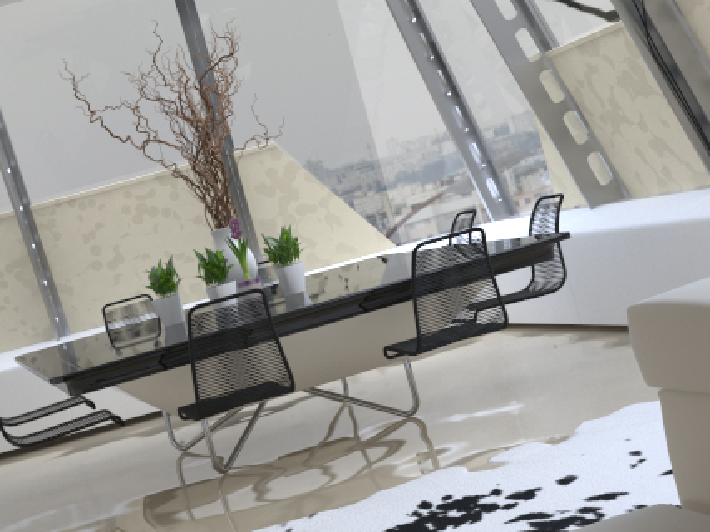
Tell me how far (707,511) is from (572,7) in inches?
247

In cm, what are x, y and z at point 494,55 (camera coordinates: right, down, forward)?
(94, -142, 993)

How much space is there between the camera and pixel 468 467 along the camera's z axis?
19.6ft

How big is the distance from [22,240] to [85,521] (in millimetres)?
4110

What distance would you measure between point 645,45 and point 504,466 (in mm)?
2815

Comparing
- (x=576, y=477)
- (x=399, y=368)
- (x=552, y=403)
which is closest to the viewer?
(x=576, y=477)

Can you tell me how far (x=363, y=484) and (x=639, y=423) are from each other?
3.82ft

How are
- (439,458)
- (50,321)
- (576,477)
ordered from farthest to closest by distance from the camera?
(50,321)
(439,458)
(576,477)

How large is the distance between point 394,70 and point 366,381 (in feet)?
8.17

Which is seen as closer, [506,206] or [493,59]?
[493,59]

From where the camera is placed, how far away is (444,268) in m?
6.70

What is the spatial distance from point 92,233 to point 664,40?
4.86 m

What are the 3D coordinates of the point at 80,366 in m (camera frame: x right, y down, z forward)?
(-1.21, 0.44, 6.49)

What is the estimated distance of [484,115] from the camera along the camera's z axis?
10.6 meters

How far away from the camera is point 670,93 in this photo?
7.66 meters

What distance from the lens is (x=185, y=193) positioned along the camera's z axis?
10790 mm

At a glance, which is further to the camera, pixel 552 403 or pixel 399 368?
pixel 399 368

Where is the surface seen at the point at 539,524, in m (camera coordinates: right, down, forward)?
(0.59, 0.82, 4.74)

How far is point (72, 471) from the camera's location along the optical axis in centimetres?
898

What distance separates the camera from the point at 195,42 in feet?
33.6

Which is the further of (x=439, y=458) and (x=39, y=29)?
(x=39, y=29)

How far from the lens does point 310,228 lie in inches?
433

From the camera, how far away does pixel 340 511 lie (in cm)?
573
